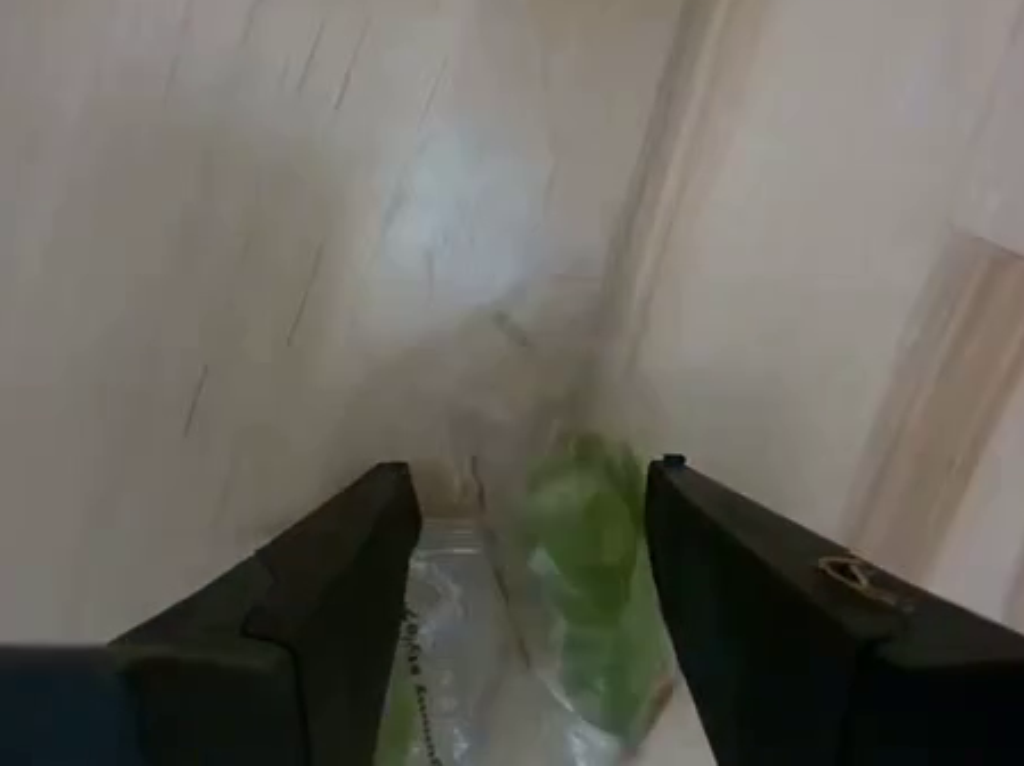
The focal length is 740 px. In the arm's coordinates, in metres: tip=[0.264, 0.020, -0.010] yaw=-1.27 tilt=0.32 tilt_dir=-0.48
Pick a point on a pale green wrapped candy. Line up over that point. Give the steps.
Pale green wrapped candy: pixel (591, 561)
Where the gripper would land: (523, 487)
Error right in the image ≈ 0.011 m
Error up in the image ≈ -0.013 m
Image right, in the arm's axes = (cos(yaw), sin(yaw)) = (cos(-1.27), sin(-1.27)) = (0.296, -0.955)
Image up, in the arm's axes = (-sin(yaw), cos(yaw)) = (0.955, 0.296)
Move = error right × image right + error up × image up = 0.011 × (0.296, -0.955) + (-0.013) × (0.955, 0.296) = (-0.009, -0.014) m
New position = tip + move = (0.264, 0.020) + (-0.009, -0.014) = (0.255, 0.006) m
Distance to move = √((-0.009)² + (-0.014)²) = 0.017 m
Lined up to begin with (within 0.02 m)? 0.017 < 0.02, so yes
